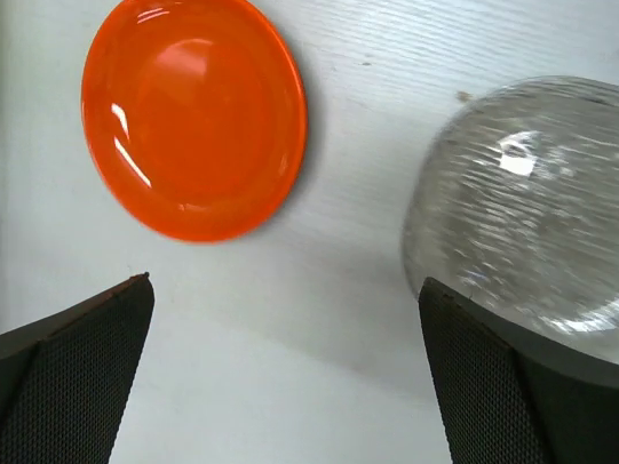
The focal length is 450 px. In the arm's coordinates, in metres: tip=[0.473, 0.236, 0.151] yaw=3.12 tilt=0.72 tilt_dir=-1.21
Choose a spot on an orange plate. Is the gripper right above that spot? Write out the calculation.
Orange plate: pixel (195, 98)
Spot straight below the gripper: (361, 217)
Gap right in the image ~ -0.104 m
Gap up in the image ~ 0.070 m
Image right, in the arm's axes = (cos(yaw), sin(yaw)) = (cos(3.12), sin(3.12)) = (-1.000, 0.022)
Image up, in the arm's axes = (-sin(yaw), cos(yaw)) = (-0.022, -1.000)
Move = gap right * image right + gap up * image up = -0.104 * (-1.000, 0.022) + 0.070 * (-0.022, -1.000) = (0.102, -0.072) m
New position = tip + move = (0.473, 0.236) + (0.102, -0.072) = (0.575, 0.164) m
Distance to move = sqrt(0.102**2 + (-0.072)**2) = 0.125 m
Lined up (within 0.02 m)? 0.125 >= 0.02, so no
